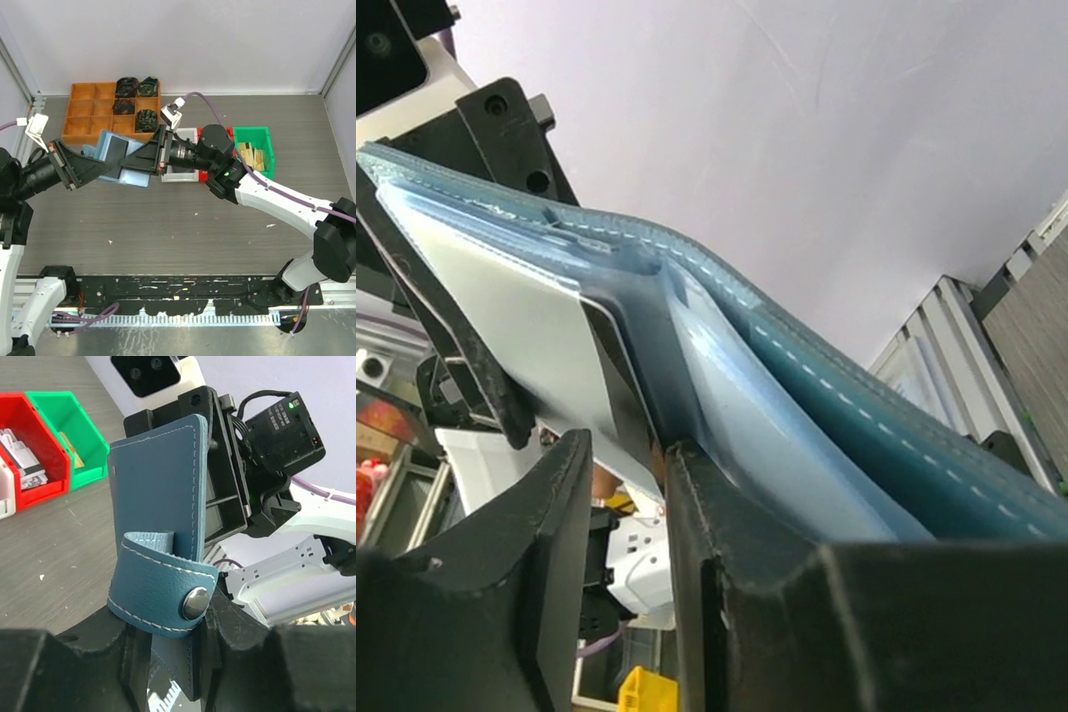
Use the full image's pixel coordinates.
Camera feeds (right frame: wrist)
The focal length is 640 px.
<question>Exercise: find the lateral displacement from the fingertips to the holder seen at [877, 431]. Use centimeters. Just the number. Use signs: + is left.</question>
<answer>-4</answer>
